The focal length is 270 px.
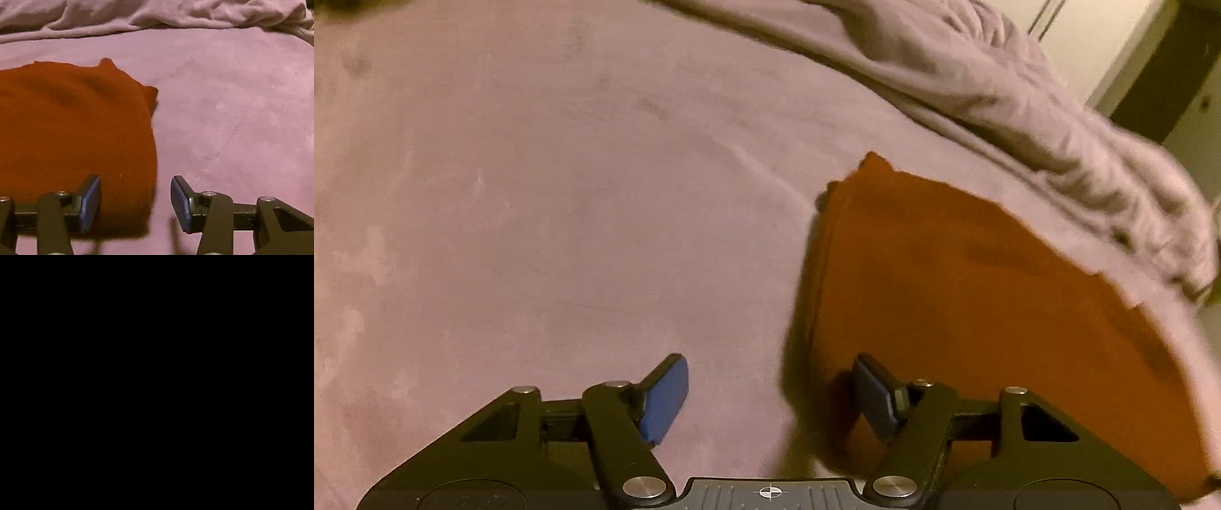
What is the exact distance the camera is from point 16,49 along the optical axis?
1.463ft

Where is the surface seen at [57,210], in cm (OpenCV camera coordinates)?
(-3.3, 2.8, 8.2)

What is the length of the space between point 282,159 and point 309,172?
0.097 ft

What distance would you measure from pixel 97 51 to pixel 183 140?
0.261 metres

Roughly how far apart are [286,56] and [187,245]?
0.408 metres

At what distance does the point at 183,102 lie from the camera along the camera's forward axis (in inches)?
12.13

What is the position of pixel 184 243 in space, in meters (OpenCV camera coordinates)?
(0.020, 0.077, 0.167)

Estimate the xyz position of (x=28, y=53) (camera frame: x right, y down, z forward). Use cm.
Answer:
(-23.0, -13.5, 43.2)

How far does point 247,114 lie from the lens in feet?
0.954

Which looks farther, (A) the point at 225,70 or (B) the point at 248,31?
(B) the point at 248,31

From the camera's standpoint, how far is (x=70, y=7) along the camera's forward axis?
1.597 feet

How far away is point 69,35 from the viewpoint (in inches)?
19.56

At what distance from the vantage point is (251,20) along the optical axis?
55.7 cm

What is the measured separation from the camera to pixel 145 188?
0.172m

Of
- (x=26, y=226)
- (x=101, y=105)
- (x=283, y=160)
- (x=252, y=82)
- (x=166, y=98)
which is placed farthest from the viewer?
(x=252, y=82)

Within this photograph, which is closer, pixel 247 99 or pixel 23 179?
pixel 23 179

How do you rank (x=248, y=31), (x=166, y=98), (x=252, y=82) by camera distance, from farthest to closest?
(x=248, y=31) > (x=252, y=82) > (x=166, y=98)

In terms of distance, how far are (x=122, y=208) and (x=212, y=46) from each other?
1.206 ft

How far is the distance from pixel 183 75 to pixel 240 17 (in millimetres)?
303

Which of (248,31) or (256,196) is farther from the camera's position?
(248,31)

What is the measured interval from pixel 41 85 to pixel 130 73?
124 millimetres

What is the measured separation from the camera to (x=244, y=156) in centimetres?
23.7

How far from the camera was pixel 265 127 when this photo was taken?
10.74 inches
